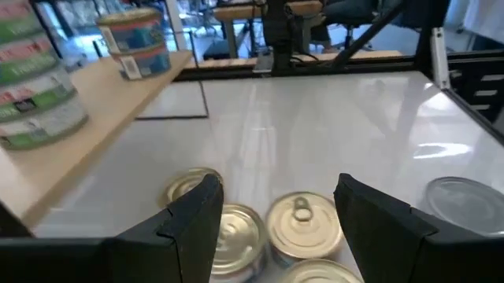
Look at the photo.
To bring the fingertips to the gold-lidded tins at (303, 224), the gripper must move 42 mm to the right, 121 mm down and 133 mm forward.
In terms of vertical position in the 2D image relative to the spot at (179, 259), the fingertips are further up.
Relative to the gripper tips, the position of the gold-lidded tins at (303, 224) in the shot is lower.
